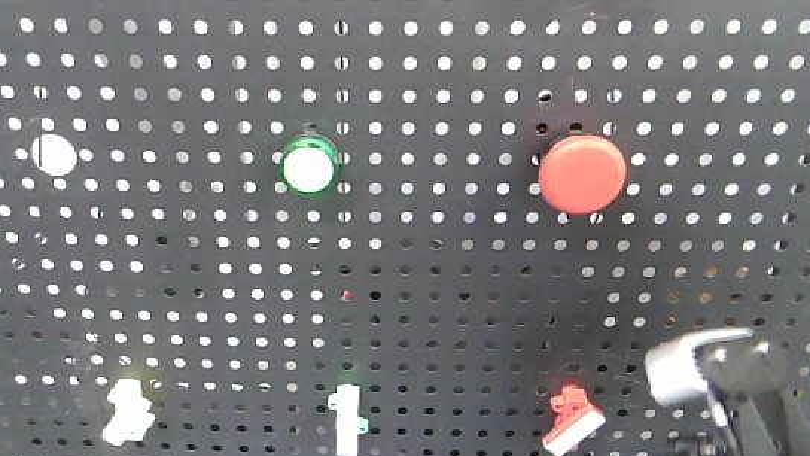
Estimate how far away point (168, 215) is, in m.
0.373
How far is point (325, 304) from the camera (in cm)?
39.5
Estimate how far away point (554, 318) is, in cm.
39.4
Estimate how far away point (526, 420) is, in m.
0.429
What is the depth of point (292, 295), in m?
0.393
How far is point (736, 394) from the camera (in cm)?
31.5
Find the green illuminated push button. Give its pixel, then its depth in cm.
(310, 164), 34.6 cm
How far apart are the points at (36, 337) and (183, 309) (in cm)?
9.1
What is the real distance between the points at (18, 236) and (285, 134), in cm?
15.7
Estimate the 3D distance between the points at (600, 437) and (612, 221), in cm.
14.3
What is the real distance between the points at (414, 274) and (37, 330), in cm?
21.6
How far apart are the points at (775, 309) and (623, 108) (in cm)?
14.9
